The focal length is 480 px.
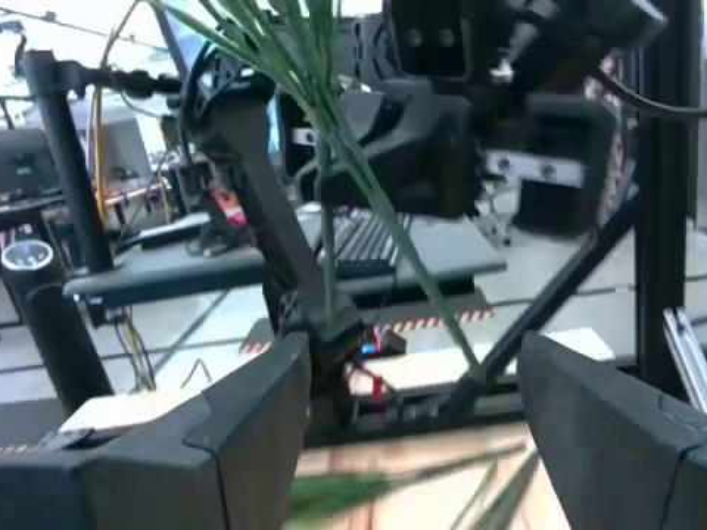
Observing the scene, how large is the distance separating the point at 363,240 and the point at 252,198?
0.488m

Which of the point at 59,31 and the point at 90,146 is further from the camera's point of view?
the point at 59,31

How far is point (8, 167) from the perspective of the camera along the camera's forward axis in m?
3.553

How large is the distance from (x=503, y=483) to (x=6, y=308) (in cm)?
503.0

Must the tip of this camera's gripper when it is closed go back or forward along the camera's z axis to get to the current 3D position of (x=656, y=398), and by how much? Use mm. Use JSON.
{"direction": "back", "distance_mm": 38}

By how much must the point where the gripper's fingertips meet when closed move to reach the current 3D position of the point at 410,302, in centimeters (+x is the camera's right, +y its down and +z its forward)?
(8.6, 4.6, 73.4)

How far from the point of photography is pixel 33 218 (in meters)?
3.732

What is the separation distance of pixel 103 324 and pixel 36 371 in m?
2.611

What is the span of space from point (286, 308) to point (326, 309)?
0.044 metres

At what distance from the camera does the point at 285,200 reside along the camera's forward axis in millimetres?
490

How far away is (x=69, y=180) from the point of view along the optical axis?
0.875m

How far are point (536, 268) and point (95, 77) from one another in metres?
2.911

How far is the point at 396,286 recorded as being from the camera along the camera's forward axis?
811 millimetres

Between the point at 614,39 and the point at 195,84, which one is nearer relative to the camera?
the point at 614,39

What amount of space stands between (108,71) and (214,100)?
0.578 metres

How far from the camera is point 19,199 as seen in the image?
367.8 centimetres

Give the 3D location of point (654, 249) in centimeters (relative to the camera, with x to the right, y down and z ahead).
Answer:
(28.7, -1.5, 44.0)

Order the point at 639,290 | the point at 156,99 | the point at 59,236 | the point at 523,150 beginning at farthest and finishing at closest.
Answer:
the point at 59,236
the point at 156,99
the point at 639,290
the point at 523,150

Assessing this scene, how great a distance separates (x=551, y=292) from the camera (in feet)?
1.517

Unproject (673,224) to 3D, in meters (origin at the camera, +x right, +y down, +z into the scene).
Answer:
(0.299, -0.038, 0.431)

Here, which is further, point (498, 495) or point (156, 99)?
point (156, 99)

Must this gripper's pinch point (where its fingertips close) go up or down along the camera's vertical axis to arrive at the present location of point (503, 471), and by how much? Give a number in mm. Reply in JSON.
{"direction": "down", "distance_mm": 176}

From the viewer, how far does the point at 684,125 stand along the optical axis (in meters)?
0.404

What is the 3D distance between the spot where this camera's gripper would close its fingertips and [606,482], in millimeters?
47

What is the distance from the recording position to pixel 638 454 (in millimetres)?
64

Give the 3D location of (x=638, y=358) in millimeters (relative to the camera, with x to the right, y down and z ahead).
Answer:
(301, 99, 487)

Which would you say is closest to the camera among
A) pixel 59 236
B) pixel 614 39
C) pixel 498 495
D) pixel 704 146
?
pixel 614 39
